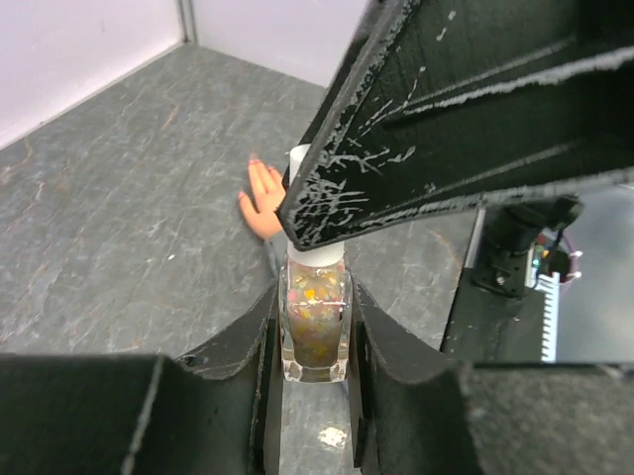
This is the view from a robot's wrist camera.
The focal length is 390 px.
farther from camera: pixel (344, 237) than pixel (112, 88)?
nope
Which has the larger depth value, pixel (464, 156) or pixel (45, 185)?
pixel (45, 185)
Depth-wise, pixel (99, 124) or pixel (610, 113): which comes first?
pixel (610, 113)
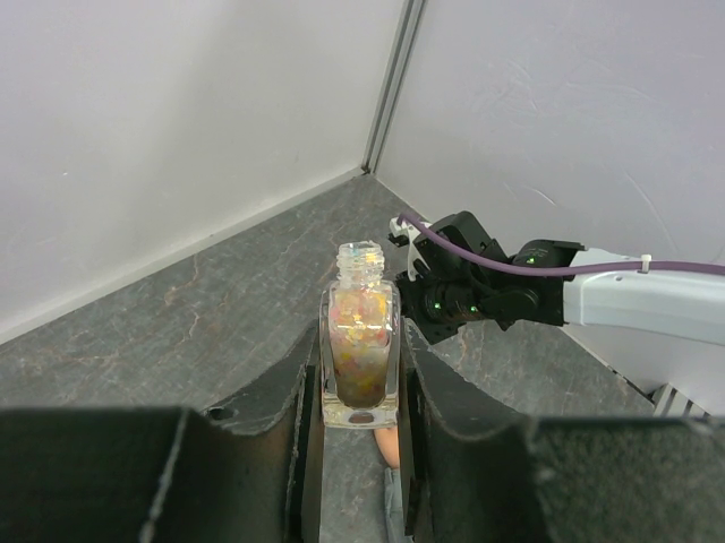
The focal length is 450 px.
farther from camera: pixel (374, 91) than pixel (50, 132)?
yep
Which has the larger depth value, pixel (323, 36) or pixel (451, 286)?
pixel (323, 36)
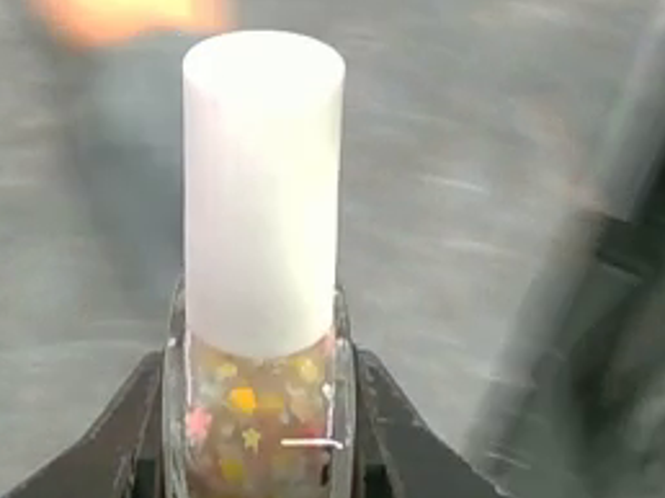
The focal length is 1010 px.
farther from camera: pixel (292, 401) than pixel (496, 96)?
nope
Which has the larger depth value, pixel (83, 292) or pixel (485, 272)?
pixel (485, 272)
